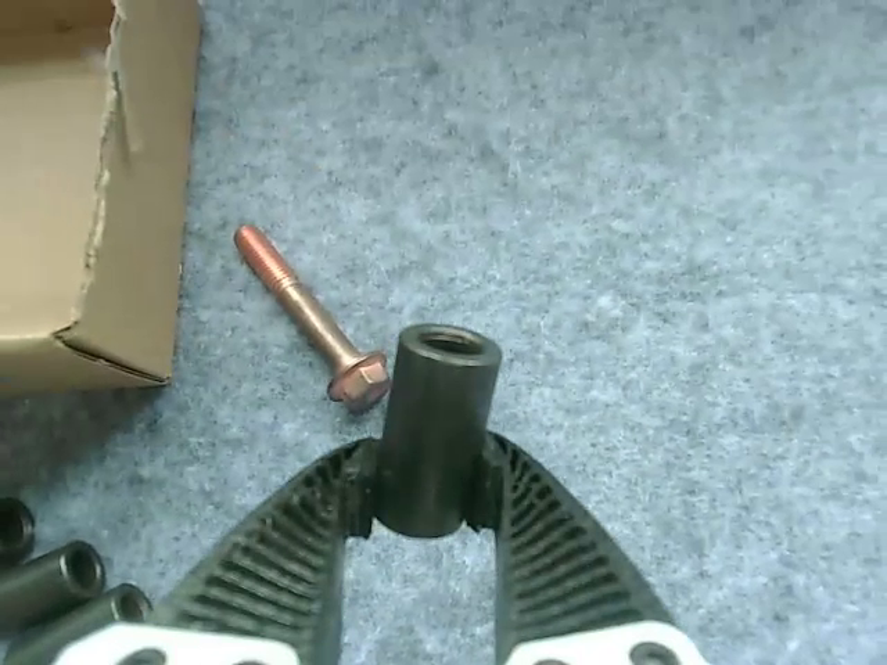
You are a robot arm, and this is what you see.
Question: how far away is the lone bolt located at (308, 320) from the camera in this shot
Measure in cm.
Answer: 19.6 cm

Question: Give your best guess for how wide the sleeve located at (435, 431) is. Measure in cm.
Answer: 1.9 cm

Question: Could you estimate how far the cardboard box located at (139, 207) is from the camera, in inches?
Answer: 7.2 in

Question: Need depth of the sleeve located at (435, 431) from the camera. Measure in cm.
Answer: 10.9 cm

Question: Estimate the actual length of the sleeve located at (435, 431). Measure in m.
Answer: 0.039 m

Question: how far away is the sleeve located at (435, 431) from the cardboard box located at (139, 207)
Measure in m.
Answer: 0.128 m

